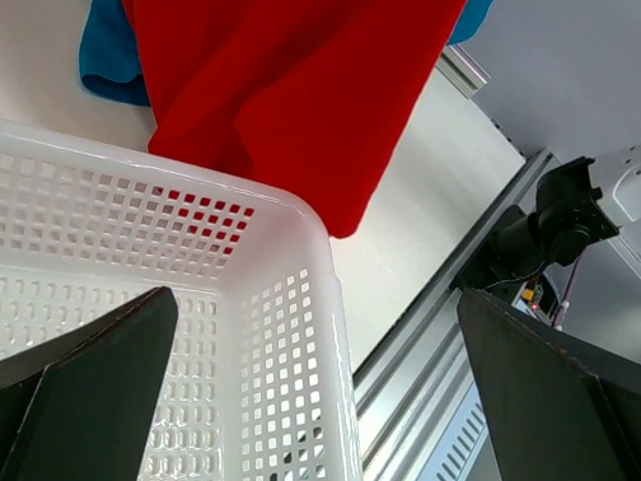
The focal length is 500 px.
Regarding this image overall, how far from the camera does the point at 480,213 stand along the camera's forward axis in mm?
650

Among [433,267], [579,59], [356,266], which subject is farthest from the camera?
[579,59]

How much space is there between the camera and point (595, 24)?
687 millimetres

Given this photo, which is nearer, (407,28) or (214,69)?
(407,28)

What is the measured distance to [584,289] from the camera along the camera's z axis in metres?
0.686

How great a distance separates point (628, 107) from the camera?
72.1cm

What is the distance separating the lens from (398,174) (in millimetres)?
595

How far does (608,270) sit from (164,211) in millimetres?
682

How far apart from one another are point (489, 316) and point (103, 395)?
89 millimetres

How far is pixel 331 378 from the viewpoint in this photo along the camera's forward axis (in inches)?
12.05

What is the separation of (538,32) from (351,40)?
0.585 metres

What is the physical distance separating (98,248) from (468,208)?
0.458 meters

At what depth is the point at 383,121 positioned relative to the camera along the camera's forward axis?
0.982ft

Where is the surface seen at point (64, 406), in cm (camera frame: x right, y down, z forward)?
(-4.4, 2.8, 8.5)

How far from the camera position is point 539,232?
53.3 centimetres

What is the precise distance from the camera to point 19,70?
39.7 cm

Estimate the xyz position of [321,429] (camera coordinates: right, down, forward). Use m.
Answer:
(0.000, 0.114, 0.302)

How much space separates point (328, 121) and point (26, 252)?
0.221 metres

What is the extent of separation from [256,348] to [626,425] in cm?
30.9

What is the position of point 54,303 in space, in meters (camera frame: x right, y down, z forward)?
(-0.180, 0.042, 0.334)

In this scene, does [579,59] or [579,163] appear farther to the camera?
[579,59]

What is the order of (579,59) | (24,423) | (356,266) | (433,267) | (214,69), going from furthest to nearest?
(579,59), (433,267), (356,266), (214,69), (24,423)

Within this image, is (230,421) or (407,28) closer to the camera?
(407,28)
